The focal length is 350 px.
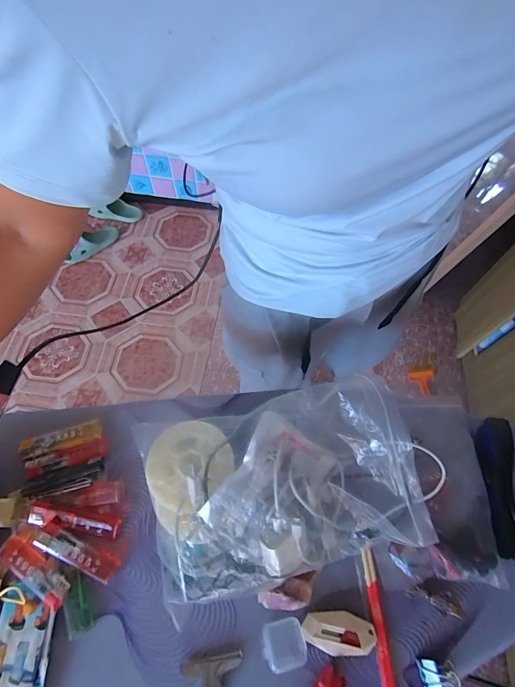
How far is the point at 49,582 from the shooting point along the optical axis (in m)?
0.32

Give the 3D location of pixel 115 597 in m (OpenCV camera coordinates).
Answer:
(-0.137, 0.243, 0.333)

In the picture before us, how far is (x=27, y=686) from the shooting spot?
298mm

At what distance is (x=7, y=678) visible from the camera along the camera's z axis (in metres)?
0.30

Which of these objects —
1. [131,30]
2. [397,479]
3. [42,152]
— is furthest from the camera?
[397,479]

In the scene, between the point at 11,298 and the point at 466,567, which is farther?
the point at 466,567

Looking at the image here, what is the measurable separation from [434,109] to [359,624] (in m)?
0.40

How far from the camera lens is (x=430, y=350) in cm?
124.5

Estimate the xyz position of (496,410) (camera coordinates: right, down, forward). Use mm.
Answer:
(668, 187, 971)

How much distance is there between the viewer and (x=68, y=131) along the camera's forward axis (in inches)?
7.17

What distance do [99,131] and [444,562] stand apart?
43.9 centimetres

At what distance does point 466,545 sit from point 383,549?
0.275ft

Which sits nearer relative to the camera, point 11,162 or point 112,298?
point 11,162

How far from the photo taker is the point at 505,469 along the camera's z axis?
365 mm

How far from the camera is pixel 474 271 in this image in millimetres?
1320

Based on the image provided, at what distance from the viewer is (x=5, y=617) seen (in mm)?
317

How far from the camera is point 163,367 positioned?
1.20 metres

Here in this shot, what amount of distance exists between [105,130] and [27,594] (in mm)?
394

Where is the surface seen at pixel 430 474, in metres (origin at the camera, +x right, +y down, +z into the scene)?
(0.178, 0.135, 0.357)

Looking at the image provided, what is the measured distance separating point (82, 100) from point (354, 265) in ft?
0.85

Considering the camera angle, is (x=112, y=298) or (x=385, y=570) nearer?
(x=385, y=570)

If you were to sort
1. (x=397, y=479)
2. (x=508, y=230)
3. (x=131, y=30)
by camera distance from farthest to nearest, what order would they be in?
(x=508, y=230) → (x=397, y=479) → (x=131, y=30)

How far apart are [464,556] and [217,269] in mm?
1221
